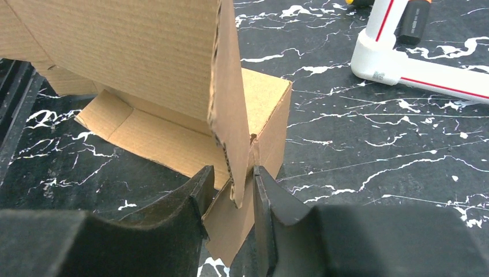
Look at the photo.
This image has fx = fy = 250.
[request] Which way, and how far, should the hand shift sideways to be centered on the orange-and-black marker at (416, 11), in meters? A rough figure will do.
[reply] Right by 0.23 m
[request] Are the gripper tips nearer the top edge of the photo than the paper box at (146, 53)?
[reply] No
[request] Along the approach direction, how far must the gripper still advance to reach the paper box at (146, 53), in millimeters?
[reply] Approx. 29 mm
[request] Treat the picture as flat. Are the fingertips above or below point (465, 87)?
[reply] Below
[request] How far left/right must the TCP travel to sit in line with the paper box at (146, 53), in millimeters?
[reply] Left by 40 mm
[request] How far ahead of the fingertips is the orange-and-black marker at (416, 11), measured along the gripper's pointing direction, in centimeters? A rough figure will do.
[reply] Approx. 24 cm
